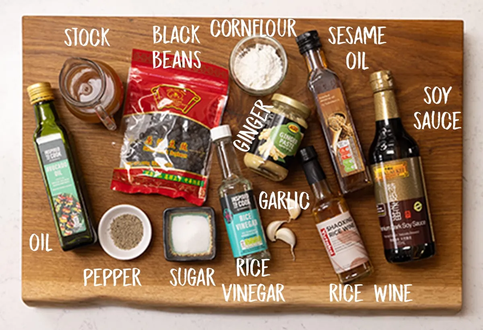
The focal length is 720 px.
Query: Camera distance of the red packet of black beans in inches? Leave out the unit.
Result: 37.9
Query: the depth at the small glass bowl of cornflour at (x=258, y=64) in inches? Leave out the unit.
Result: 37.0
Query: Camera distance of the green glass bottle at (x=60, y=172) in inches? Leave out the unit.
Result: 36.9
